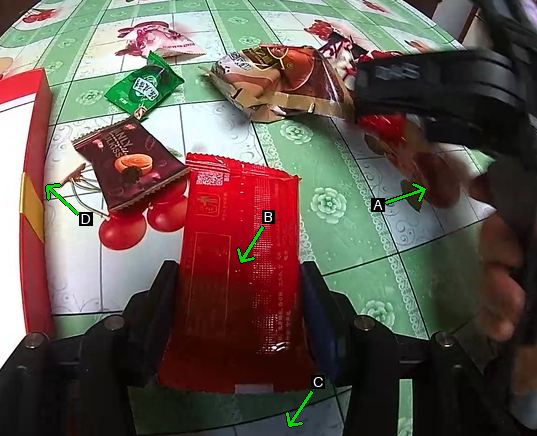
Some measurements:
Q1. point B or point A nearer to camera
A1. point B

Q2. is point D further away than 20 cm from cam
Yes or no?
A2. no

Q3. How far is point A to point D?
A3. 24.9 cm

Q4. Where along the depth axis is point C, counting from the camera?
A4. 10.0 cm

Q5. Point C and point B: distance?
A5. 7.8 cm

